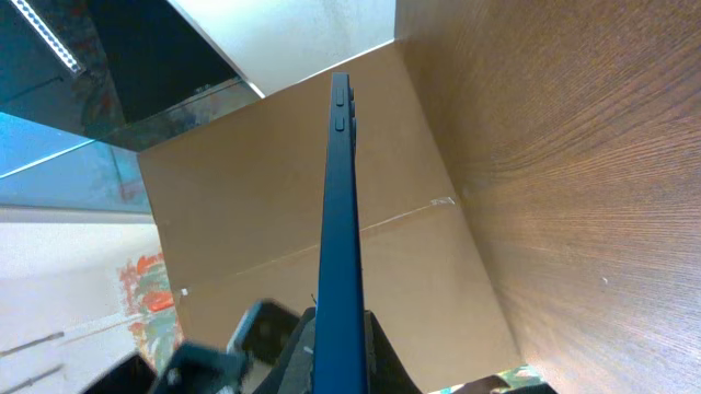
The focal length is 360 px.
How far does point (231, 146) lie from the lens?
3.014 feet

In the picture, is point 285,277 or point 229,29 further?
point 285,277

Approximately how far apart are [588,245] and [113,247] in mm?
2681

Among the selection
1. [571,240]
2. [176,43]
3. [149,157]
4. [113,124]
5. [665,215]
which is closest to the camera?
[665,215]

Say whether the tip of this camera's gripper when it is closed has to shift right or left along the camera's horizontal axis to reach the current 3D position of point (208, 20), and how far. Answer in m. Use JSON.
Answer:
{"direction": "left", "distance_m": 0.242}

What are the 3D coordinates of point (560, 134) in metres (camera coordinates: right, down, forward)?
(0.198, -0.058, 0.329)

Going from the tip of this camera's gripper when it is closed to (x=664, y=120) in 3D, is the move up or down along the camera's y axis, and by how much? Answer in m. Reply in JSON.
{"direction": "up", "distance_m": 0.081}

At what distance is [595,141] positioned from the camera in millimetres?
284

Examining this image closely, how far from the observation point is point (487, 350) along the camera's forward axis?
0.794 meters

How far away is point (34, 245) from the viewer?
1.625 metres

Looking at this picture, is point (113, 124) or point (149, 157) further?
point (149, 157)

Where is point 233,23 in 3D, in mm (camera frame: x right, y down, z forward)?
(-207, -315, 643)

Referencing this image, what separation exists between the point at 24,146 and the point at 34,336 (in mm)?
1794

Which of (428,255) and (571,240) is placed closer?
(571,240)

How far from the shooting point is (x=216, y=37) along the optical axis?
666 millimetres

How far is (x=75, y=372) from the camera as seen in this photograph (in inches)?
93.80

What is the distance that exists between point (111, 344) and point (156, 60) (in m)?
2.382

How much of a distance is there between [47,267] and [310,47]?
217.4cm

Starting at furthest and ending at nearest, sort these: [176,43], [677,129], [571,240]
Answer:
1. [176,43]
2. [571,240]
3. [677,129]

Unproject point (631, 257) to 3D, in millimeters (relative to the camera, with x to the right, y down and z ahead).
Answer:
(235, 51, 291)

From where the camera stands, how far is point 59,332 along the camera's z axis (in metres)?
2.192

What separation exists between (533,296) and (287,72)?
710 mm

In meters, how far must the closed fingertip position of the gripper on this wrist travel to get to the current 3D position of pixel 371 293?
0.771

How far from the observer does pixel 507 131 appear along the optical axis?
43.8 cm

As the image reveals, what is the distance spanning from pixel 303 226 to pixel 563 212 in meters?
0.602

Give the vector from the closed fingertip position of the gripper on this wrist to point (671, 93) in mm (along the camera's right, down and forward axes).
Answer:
(189, -95, 110)

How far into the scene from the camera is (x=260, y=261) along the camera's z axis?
0.887 meters
